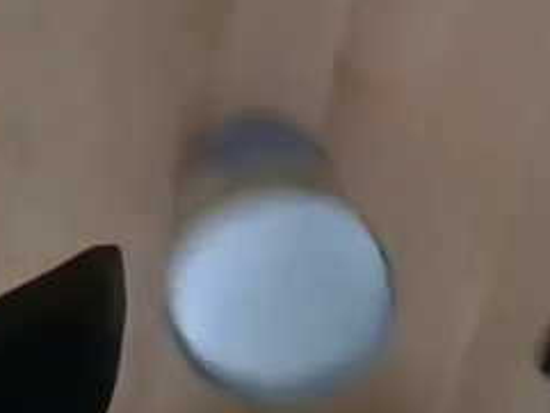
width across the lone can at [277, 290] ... 6.3 cm
